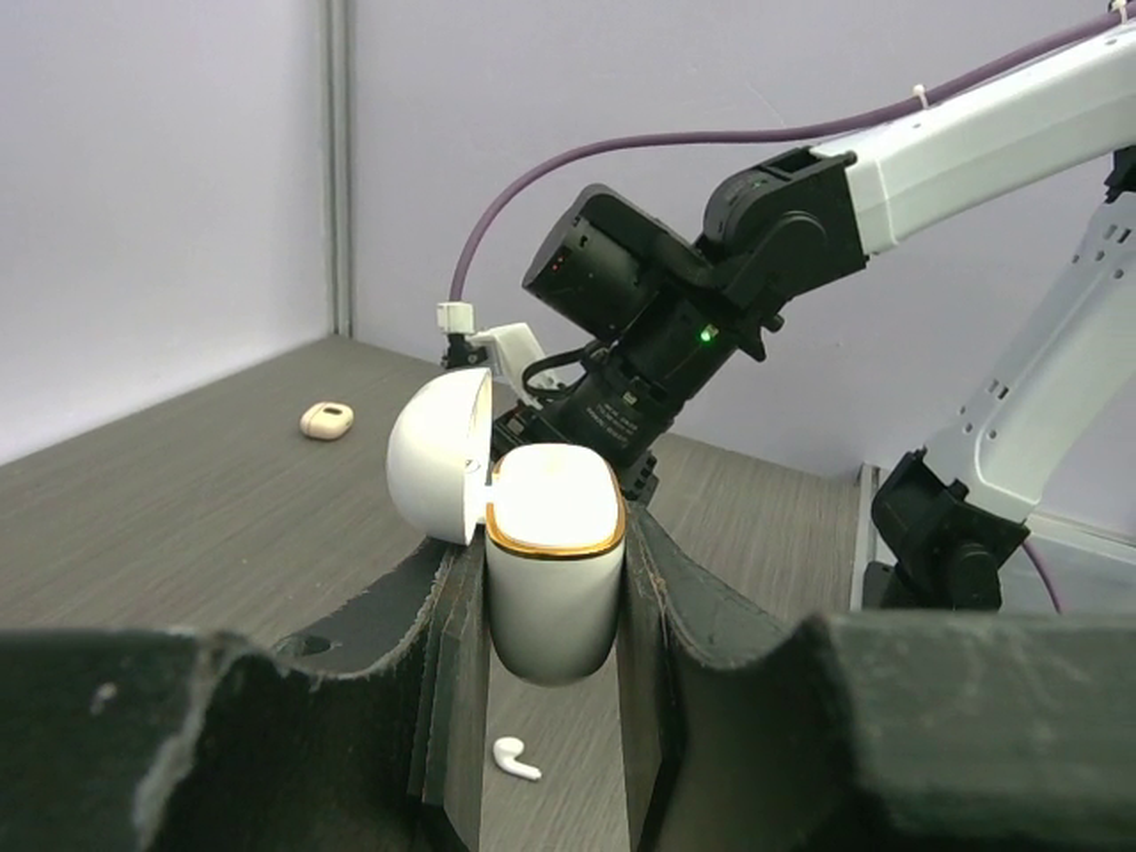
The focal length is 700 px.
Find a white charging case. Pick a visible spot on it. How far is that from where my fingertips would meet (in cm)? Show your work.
Where the fingertips would meet: pixel (554, 515), depth ≈ 14.9 cm
White charging case: pixel (551, 506), depth ≈ 11.5 cm
Forward = object depth - fingertip depth = 11.5 - 14.9 = -3.4 cm
Right of the fingertips ≈ 0.0 cm
Down from the fingertips ≈ -0.6 cm
Distance = √(forward² + right² + down²) = √((-3.4)² + 0.0² + (-0.6)²) = 3.5 cm
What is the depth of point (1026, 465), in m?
0.42
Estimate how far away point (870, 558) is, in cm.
63.2
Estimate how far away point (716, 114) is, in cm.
72.2
